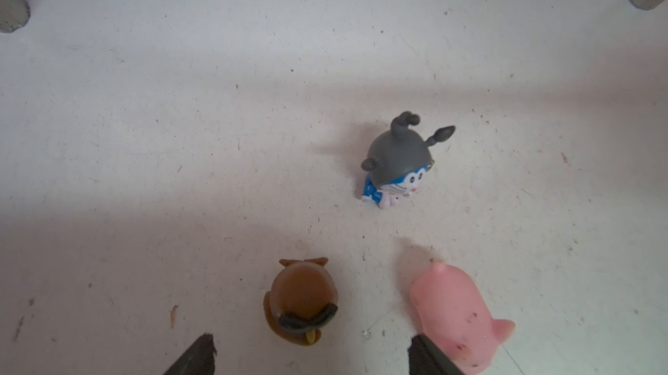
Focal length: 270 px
Question: If the image were wrongly displayed as its mirror image, which way would one look from the pink pig to find the brown figurine at (300, 301), left or right?
Answer: right

Question: Seen from the reverse side of a transparent slide of this photo, which side of the pink pig is the brown figurine at (300, 301) on: left or right?
Answer: right

Question: In a top-to-bottom list of what's in the photo, would the pink pig be placed after the grey-capped figurine at (397, 163)?
Answer: yes

Question: Turn the image a quarter turn counterclockwise. Which of the brown figurine at (300, 301) or the grey-capped figurine at (397, 163) would then be further right?
Answer: the brown figurine

